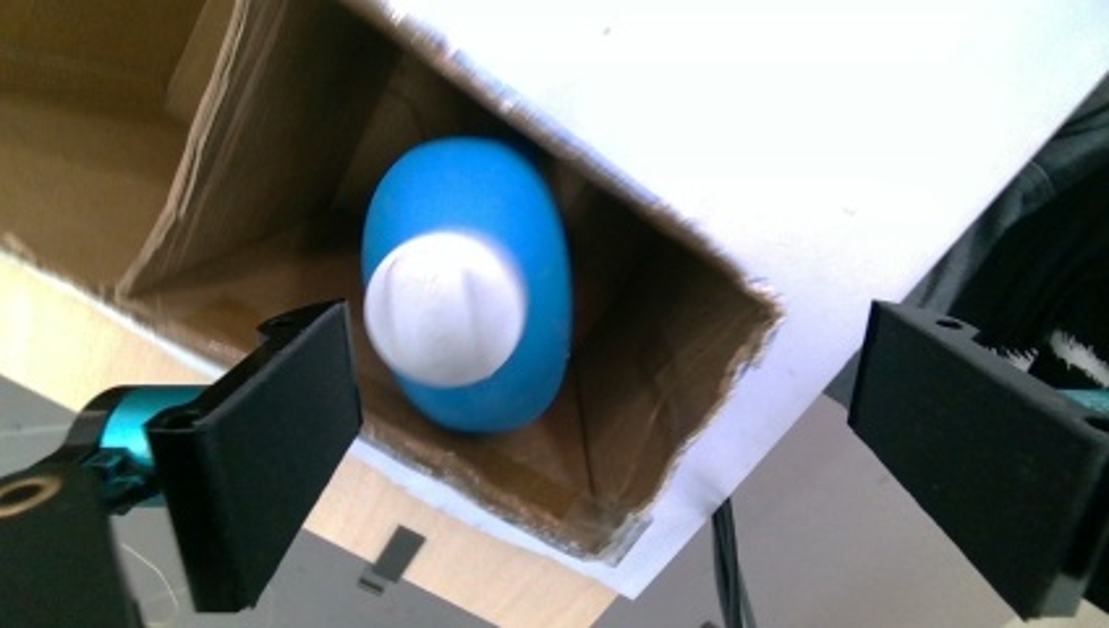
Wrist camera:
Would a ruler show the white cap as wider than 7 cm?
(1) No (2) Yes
(1)
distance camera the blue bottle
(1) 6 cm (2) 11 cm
(2)
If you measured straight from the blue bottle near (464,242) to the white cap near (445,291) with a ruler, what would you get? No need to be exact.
1 cm
